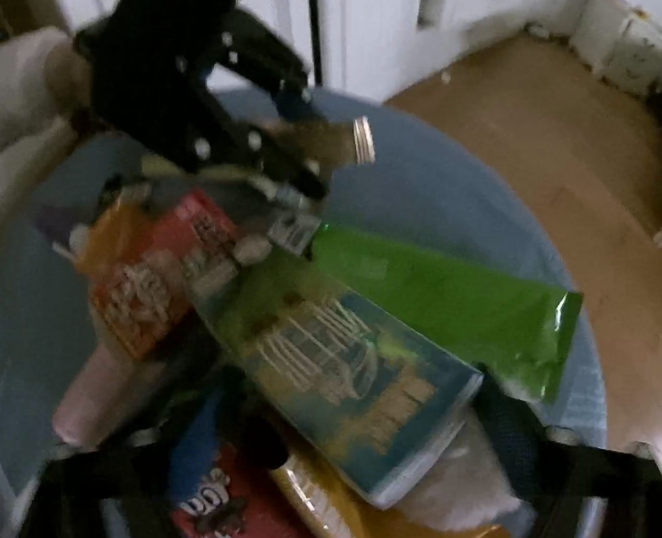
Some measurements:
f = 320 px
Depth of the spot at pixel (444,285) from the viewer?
Looks like 16.4 cm.

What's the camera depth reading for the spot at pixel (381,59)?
78.2 cm from the camera.

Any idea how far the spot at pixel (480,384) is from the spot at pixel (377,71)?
Just about 95.3 cm.

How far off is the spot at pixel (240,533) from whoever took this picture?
Looks like 10.6 cm.

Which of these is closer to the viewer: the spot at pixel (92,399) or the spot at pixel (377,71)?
The spot at pixel (92,399) is closer to the camera.

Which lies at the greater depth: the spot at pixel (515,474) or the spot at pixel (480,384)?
It's the spot at pixel (480,384).

